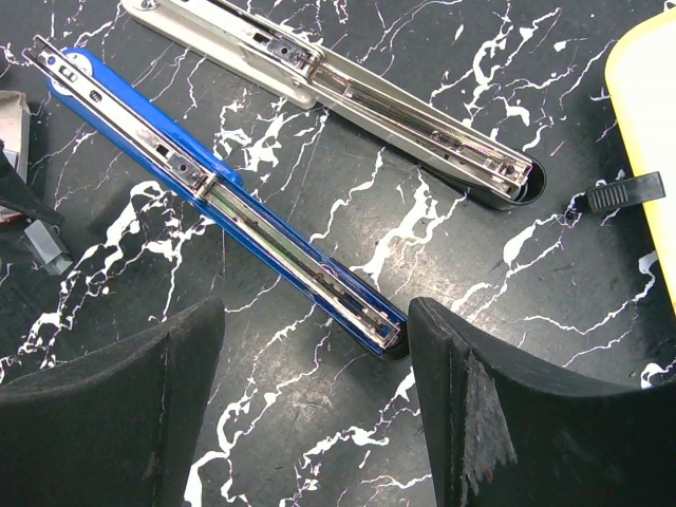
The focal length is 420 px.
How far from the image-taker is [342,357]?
24.0 cm

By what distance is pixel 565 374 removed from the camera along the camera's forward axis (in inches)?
3.05

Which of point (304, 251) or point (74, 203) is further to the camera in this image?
point (74, 203)

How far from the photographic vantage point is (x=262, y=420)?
0.241 meters

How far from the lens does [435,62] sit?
250 millimetres

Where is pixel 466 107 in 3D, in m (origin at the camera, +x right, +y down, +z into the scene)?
(0.076, -0.089, 0.246)

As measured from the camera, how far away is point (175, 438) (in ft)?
0.341

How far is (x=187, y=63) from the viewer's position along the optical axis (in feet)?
0.874

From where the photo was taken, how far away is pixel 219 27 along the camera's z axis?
24.0cm

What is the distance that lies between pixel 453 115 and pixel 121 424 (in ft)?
0.762

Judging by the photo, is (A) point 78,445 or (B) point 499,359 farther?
(B) point 499,359

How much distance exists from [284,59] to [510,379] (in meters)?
0.216

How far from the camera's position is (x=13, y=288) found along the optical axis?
0.264 metres

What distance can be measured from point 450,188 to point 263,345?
0.470 ft

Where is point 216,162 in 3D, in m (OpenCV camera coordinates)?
(-0.073, -0.056, 0.245)

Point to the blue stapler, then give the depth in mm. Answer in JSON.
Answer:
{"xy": [212, 190], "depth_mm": 232}

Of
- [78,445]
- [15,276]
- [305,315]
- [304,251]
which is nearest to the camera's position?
[78,445]
